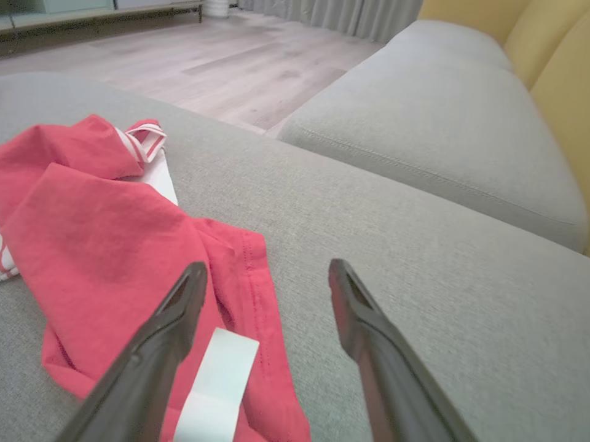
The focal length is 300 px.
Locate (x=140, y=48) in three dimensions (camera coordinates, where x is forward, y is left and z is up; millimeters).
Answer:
(1882, 974, 1090)

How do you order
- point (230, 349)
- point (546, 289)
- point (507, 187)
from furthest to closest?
point (507, 187), point (546, 289), point (230, 349)

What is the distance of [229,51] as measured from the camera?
212.0cm

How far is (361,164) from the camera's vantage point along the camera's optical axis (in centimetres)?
54.4

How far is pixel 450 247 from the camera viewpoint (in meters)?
0.30

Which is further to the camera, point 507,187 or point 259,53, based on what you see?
point 259,53

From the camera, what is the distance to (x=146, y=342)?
0.224ft

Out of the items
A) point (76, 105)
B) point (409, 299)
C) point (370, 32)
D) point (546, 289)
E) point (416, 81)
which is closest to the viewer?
point (409, 299)

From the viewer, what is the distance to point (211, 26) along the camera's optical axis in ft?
8.74

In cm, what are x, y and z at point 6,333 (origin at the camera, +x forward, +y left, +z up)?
(16.3, 18.1, -7.0)

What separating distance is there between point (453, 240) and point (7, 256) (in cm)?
38.4

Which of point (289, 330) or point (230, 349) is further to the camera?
point (289, 330)

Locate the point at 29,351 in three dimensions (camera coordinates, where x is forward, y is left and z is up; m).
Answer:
(0.159, 0.160, -0.079)

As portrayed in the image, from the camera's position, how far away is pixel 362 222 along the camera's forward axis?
0.30 metres

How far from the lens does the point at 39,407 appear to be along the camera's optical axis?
14.2cm

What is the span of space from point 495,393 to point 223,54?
7.553 feet

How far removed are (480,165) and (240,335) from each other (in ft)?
1.68

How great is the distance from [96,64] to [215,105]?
785 millimetres

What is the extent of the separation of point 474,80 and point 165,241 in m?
1.02

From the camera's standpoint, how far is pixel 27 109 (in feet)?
1.19

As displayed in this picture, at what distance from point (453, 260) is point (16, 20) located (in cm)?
223.6

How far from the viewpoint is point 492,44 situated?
167.8cm
